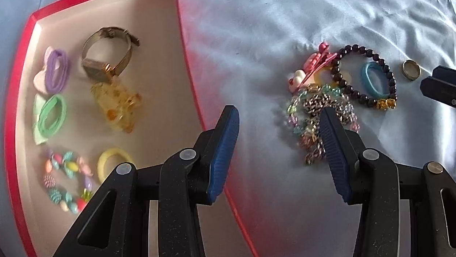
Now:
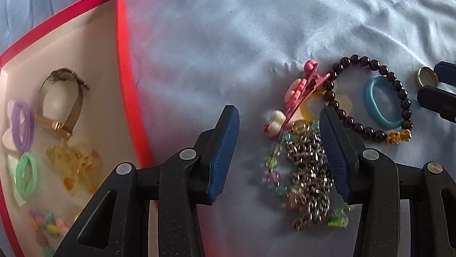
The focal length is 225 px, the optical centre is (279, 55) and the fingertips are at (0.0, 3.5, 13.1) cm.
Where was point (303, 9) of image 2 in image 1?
[319, 9]
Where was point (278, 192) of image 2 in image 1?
[296, 131]
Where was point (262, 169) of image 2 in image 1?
[283, 114]
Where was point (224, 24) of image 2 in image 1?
[261, 11]
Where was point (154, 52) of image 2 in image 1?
[202, 24]
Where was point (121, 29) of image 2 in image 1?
[178, 3]
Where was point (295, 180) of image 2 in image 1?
[309, 123]
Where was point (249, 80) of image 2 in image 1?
[278, 51]
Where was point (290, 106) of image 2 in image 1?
[308, 70]
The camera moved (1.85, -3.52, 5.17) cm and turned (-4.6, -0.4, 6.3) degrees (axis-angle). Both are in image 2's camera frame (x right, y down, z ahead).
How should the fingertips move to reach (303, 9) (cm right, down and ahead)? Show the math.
Match in image 1: (319, 9)
Lens distortion: small
Without the rotation = (319, 9) rotated by (4.6, 0.4, -6.3) degrees = (315, -15)
Parallax in y = -15 - 9 = -24 px
Pixels from centre = -15 - 55 = -70 px
Depth = (focal length * move down - pixels from centre * move ahead) / parallax = (225 * (-3.52) - (-70) * 5.17) / (-24) = (-792 - (-361.9)) / (-24) = -430.1 / (-24) = 17.9 cm
Right of the camera = (x - centre x) * depth / focal length = (303 - 279) * 17.9 / 225 = 1.9 cm
Down from the camera = (y - centre y) * depth / focal length = (9 - 55) * 17.9 / 225 = -3.7 cm
Offset = (right, down, depth) - fingertips = (1.9, -3.7, 17.9) - (0.0, 3.5, 13.1) = (1.9, -7.2, 4.8) cm
Between the fingers? no
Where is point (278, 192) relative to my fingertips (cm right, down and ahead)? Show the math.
Match in image 1: (296, 131)
Lens distortion: too large to triangulate
Depth by eye ≈ 11.1 cm
Right of the camera ≈ -0.1 cm
Down from the camera ≈ 7.8 cm
Offset = (right, down, depth) - fingertips = (-0.1, 7.8, 11.1) - (0.0, 3.5, 13.1) = (-0.1, 4.3, -2.0) cm
Between the fingers? no
